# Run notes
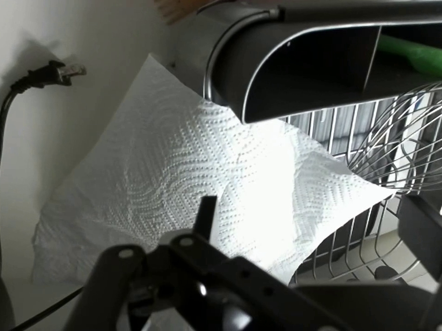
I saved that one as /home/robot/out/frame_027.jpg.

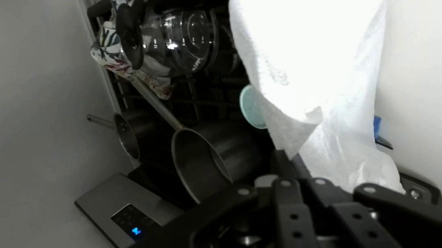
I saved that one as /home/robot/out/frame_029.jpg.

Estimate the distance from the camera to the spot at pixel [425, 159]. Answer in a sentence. The spot at pixel [425, 159] sits 38 cm from the camera.
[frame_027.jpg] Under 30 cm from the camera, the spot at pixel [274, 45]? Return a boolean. true
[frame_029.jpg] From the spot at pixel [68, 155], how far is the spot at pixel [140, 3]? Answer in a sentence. The spot at pixel [68, 155] and the spot at pixel [140, 3] are 76 cm apart.
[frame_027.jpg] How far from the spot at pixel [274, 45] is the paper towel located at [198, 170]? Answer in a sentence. The vector from the paper towel located at [198, 170] to the spot at pixel [274, 45] has a length of 11 cm.
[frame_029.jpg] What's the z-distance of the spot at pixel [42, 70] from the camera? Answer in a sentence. The camera sees the spot at pixel [42, 70] at a depth of 97 cm.
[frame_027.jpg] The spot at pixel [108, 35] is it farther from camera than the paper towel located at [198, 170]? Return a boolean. true
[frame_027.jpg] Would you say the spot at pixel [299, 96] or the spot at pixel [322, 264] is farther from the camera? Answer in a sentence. Between the spot at pixel [299, 96] and the spot at pixel [322, 264], the more distant from the lens is the spot at pixel [322, 264].
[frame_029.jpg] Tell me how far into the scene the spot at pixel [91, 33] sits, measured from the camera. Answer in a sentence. The depth of the spot at pixel [91, 33] is 107 cm.
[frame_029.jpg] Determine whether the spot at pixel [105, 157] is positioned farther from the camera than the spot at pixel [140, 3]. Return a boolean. true
